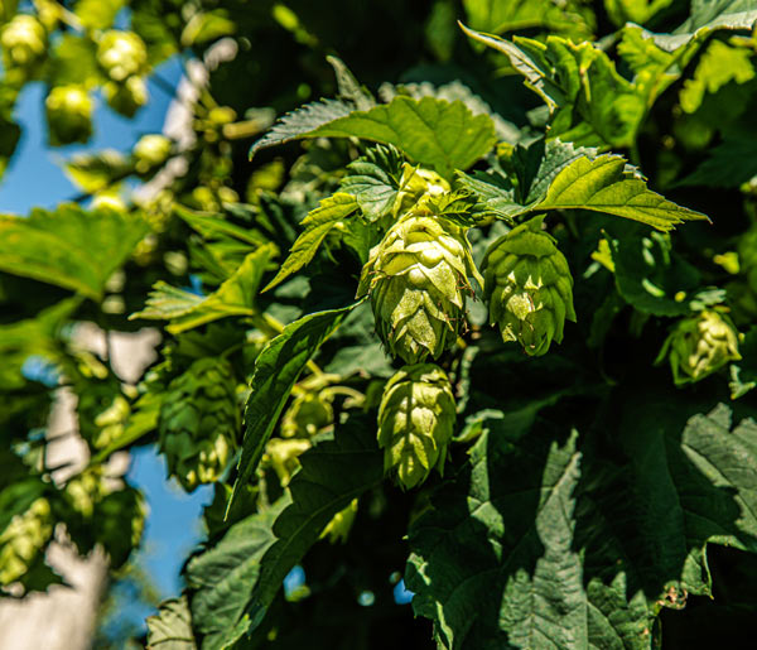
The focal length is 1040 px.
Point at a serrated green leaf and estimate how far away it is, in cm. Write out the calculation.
Location: (403, 131)
Opposite edges: (274, 126), (493, 136)
Apparent size = sqrt((493 - 274)^2 + (136 - 126)^2) = 219 px
True size ≈ 6.5 cm
Depth = focal length * true size / apparent size = 1040 * 6.5 / 219 = 30.9 cm
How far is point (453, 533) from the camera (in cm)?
30.2
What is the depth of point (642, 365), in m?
0.349
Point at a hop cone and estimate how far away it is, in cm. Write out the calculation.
Location: (419, 285)
Opposite edges: (410, 362), (427, 213)
Apparent size = sqrt((427 - 410)^2 + (362 - 213)^2) = 150 px
True size ≈ 3.7 cm
Depth = focal length * true size / apparent size = 1040 * 3.7 / 150 = 25.7 cm
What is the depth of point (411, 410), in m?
0.277
